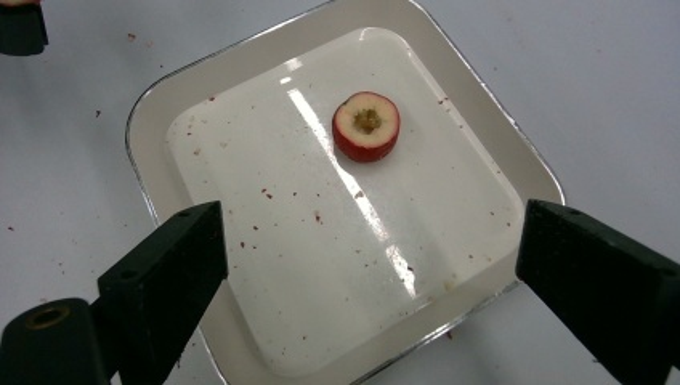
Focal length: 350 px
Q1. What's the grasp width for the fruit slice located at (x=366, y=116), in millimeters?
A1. It measures about 27 millimeters.

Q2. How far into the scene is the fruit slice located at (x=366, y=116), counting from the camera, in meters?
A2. Maybe 0.151 meters.

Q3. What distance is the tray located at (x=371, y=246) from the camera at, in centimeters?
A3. It's roughly 15.0 centimeters from the lens.

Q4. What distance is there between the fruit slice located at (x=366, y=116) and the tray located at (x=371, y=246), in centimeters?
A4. Estimated: 5.6 centimeters.

